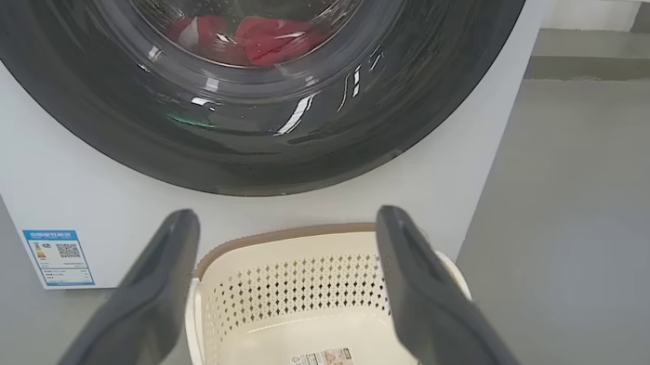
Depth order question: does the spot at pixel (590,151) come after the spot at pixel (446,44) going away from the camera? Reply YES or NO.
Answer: YES
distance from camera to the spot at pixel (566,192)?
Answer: ~93.5 cm
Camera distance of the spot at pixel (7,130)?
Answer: ~44.5 cm
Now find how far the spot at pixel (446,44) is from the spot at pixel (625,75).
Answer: ~123.4 cm
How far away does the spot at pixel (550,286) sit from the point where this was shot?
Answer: ~72.9 cm
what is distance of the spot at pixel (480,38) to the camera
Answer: ~43.4 cm
